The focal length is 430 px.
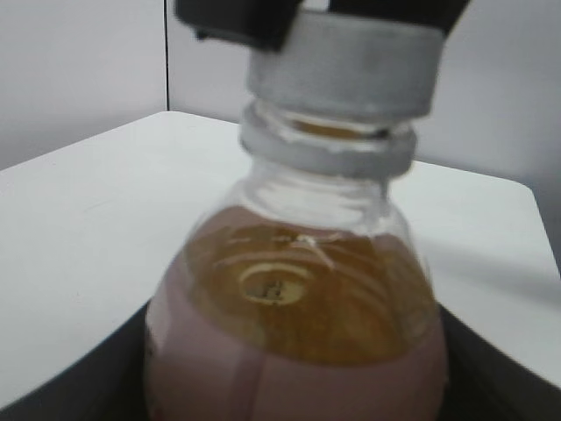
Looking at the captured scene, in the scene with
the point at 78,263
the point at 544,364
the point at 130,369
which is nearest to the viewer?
the point at 130,369

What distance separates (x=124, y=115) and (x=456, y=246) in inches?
20.73

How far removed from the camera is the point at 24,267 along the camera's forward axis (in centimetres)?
32.9

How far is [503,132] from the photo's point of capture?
1.908 feet

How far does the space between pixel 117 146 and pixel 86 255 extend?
9.98 inches

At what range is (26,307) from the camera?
290mm

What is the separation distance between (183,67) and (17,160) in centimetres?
28.3

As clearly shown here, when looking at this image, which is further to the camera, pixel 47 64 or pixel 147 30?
pixel 147 30

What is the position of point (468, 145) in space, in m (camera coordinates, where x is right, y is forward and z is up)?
(0.262, 0.605, 0.071)

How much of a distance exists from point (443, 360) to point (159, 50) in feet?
2.342

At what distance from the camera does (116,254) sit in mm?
353

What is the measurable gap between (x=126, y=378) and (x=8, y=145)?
22.69 inches

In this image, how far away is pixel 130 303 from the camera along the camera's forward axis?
0.993ft

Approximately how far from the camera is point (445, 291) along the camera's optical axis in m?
0.349

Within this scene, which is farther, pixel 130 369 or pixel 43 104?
pixel 43 104

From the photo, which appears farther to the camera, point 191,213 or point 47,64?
point 47,64

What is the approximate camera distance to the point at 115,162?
521mm

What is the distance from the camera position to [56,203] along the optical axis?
0.421m

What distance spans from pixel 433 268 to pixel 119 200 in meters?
0.307

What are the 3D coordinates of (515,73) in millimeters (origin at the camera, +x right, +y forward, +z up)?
(297, 550, 155)

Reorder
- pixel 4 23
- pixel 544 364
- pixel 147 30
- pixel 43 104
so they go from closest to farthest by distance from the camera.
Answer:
pixel 544 364
pixel 4 23
pixel 43 104
pixel 147 30

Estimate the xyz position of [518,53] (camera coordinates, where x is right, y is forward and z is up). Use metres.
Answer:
(0.295, 0.540, 0.178)

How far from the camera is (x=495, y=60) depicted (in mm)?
552
